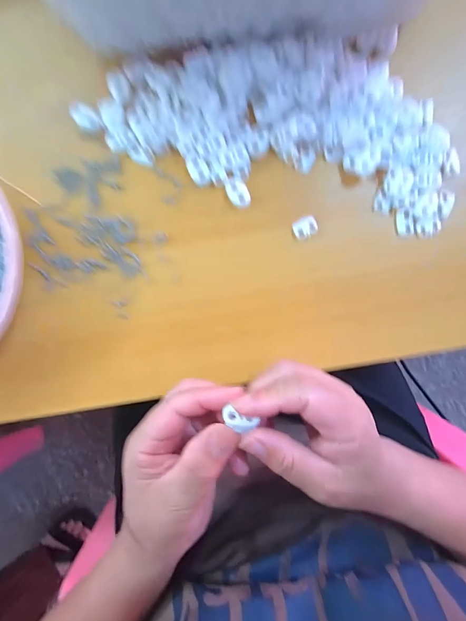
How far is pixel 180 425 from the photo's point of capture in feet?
0.602

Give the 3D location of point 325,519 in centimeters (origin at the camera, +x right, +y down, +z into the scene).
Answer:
(6.8, 15.4, 22.1)

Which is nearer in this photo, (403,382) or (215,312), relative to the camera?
(215,312)

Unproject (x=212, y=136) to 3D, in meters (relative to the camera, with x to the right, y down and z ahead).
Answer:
(-0.016, -0.134, 0.232)

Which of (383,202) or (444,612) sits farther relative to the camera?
(383,202)

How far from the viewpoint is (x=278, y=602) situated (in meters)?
0.191

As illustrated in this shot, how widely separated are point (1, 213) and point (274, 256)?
0.199 metres

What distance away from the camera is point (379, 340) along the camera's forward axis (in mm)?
252

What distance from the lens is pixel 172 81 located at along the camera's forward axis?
229 millimetres

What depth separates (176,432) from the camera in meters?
0.183

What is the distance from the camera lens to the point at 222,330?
0.242 m

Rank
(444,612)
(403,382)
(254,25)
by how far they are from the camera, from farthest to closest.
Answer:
(403,382) > (254,25) > (444,612)

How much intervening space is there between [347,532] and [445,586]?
0.058 meters

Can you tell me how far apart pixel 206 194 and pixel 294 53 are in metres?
0.121

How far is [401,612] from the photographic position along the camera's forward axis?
17.3cm

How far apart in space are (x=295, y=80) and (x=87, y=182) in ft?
0.584

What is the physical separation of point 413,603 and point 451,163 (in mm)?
300

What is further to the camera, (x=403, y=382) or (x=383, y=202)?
(x=403, y=382)

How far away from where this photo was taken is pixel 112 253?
0.243 metres

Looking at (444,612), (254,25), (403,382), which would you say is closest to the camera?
(444,612)

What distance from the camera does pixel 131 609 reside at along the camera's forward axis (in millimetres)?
211

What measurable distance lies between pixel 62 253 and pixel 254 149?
17.3 cm

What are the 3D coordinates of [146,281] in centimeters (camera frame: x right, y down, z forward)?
(-7.0, -2.3, 24.2)
